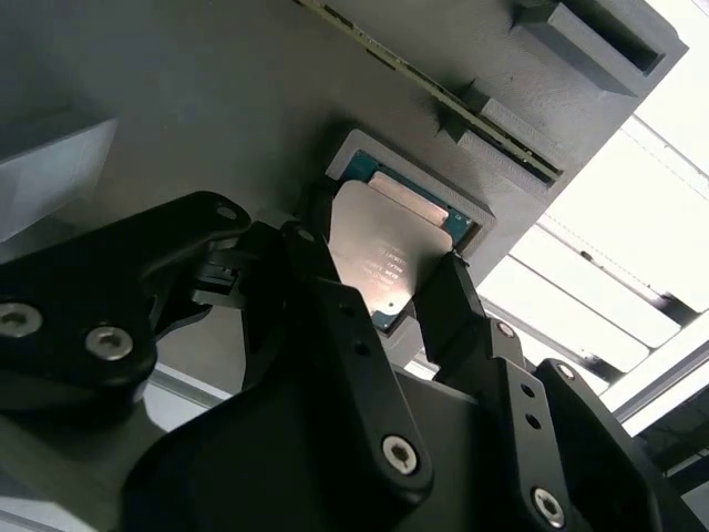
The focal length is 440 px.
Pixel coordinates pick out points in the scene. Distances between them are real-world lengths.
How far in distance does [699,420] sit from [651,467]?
1.66 metres

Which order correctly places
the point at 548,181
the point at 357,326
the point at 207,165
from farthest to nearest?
the point at 207,165, the point at 548,181, the point at 357,326

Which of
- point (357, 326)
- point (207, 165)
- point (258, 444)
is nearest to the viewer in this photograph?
point (258, 444)

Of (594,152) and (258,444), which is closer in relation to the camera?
(258,444)

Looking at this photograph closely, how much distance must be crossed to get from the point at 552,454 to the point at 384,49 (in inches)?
4.13

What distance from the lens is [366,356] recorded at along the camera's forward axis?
77mm

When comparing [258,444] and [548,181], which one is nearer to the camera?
[258,444]

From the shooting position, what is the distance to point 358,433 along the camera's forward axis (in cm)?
6.2

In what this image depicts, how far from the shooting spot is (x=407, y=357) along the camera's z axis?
189mm

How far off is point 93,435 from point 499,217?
13.7 cm

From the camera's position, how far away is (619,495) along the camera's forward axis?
0.272 feet

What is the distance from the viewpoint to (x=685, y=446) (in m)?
1.33

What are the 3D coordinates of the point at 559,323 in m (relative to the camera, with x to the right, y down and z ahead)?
(0.089, 0.026, 0.188)

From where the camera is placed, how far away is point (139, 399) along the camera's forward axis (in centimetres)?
6.5

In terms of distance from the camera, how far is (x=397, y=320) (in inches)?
6.46

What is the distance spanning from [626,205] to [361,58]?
11.1 cm

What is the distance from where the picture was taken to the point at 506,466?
72 millimetres

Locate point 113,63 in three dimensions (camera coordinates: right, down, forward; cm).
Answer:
(-7.5, -6.2, 13.5)

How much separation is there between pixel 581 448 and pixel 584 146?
0.319 feet

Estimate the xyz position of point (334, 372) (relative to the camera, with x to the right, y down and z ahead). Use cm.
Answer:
(-0.3, 1.8, 7.1)

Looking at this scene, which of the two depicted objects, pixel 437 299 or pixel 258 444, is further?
pixel 437 299

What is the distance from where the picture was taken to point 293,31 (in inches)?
5.13
